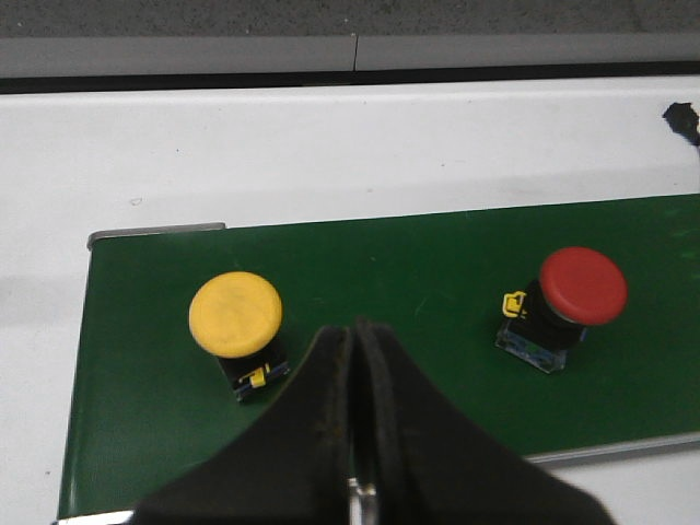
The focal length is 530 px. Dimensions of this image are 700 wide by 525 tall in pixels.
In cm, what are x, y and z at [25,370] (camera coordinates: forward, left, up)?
(34.5, 20.7, -8.4)

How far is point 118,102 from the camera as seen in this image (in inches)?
18.10

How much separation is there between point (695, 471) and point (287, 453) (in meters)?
0.367

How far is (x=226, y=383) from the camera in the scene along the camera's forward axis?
0.920 feet

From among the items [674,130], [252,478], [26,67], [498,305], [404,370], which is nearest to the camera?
[252,478]

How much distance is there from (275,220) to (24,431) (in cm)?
20.8

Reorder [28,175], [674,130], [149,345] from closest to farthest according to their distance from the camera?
1. [149,345]
2. [28,175]
3. [674,130]

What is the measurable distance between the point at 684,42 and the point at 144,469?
1.778ft

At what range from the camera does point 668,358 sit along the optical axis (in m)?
0.300

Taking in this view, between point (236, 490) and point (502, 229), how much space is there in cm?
29.9

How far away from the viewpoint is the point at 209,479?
63 millimetres

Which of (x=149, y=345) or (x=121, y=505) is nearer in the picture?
(x=121, y=505)

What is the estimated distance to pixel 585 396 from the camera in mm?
287

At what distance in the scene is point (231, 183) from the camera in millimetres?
425

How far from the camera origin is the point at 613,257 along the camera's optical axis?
33.1 cm

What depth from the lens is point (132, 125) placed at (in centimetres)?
44.9

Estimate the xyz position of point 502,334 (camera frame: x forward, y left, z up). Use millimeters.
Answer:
(293, -83, -52)

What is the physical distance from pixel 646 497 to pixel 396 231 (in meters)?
0.221

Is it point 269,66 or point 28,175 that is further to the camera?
point 269,66

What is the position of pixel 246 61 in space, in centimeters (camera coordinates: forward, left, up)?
(46.2, 9.0, 15.1)

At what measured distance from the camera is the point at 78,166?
16.72 inches

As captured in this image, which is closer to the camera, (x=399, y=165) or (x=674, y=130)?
(x=399, y=165)

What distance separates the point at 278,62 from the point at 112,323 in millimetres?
272
